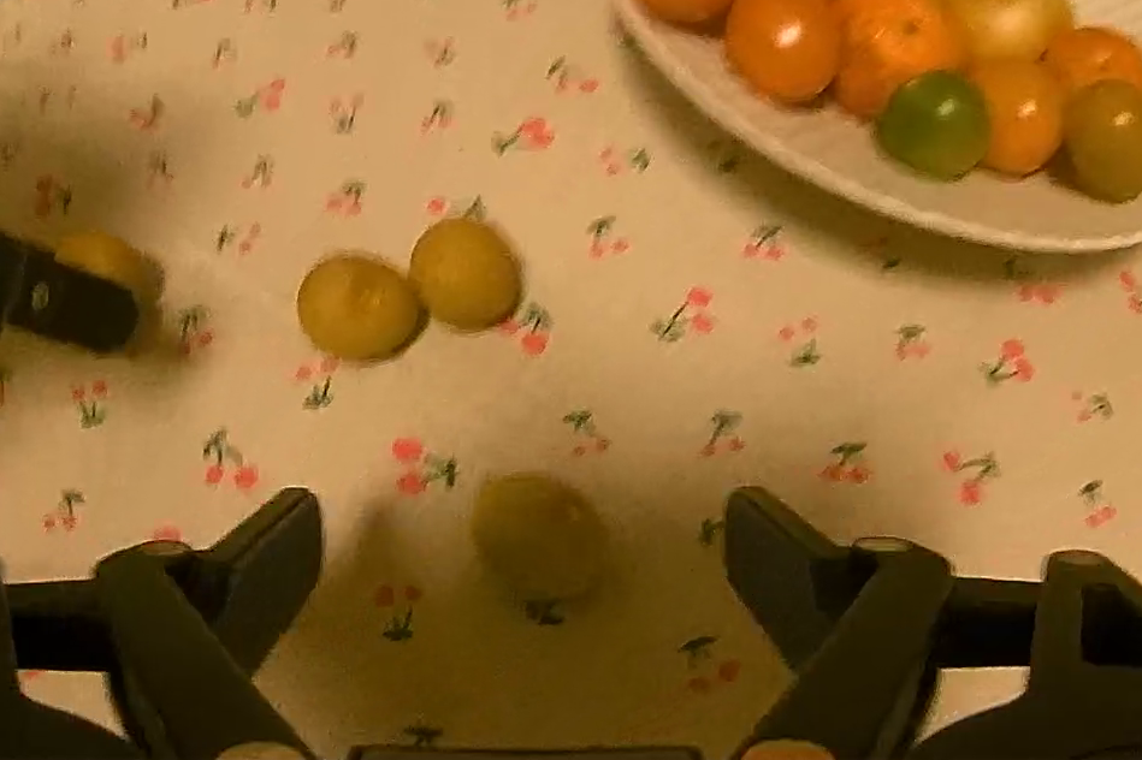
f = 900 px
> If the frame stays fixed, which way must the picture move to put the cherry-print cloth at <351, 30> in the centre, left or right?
right
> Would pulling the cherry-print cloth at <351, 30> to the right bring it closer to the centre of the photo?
yes
